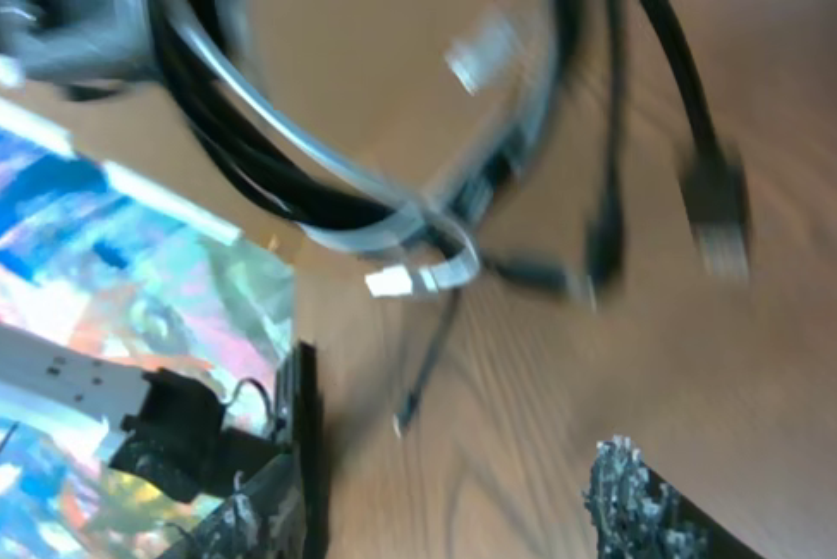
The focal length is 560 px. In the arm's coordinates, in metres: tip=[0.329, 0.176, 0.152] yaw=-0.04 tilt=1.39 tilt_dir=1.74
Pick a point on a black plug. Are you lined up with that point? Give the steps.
Black plug: pixel (715, 200)
Where the gripper would land if lowered straight down: below the image
Offset right in the image ~ 0.055 m
Offset up in the image ~ 0.202 m
Image right, in the arm's axes = (cos(yaw), sin(yaw)) = (cos(-0.04), sin(-0.04)) = (0.999, -0.040)
Image up, in the arm's axes = (-sin(yaw), cos(yaw)) = (0.040, 0.999)
Move = offset right * image right + offset up * image up = 0.055 * (0.999, -0.040) + 0.202 * (0.040, 0.999) = (0.063, 0.200) m
Target = tip + move = (0.329, 0.176) + (0.063, 0.200) = (0.392, 0.376) m
Distance to move = sqrt(0.063**2 + 0.200**2) = 0.210 m
Lined up (within 0.02 m)? 0.210 >= 0.02, so no
